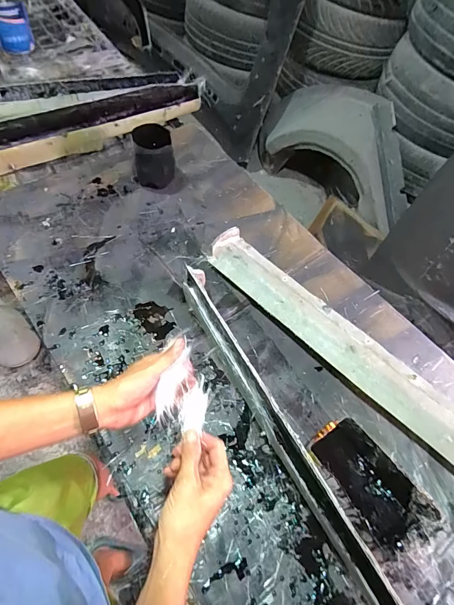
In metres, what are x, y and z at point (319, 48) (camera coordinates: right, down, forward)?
(0.411, -1.133, 1.598)

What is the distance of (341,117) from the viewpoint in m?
1.56

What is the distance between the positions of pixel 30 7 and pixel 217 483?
1707 mm

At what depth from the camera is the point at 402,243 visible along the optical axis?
1198mm

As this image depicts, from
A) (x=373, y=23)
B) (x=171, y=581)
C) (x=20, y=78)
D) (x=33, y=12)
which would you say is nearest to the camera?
(x=171, y=581)

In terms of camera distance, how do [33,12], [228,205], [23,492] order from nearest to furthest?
1. [23,492]
2. [228,205]
3. [33,12]

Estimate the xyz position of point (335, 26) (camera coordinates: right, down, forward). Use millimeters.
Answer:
(465, -1184, 1539)

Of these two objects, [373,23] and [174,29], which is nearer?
[373,23]

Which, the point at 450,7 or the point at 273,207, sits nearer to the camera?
the point at 273,207

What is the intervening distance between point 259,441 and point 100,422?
0.32 meters

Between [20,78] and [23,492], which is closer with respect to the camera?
[23,492]

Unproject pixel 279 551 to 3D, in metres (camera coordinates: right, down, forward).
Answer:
(0.081, 0.384, 0.553)

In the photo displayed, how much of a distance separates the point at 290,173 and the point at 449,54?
0.95 meters

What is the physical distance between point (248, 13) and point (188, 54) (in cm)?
37.1

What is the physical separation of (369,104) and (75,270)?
1397 mm

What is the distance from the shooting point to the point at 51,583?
0.34m

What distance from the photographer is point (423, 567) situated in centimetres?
54.9

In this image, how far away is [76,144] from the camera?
36.96 inches

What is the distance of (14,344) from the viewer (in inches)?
48.31

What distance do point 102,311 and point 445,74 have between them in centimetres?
143.9

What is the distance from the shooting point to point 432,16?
48.97 inches

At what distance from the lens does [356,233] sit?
5.120 feet

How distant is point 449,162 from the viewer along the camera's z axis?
104.8cm
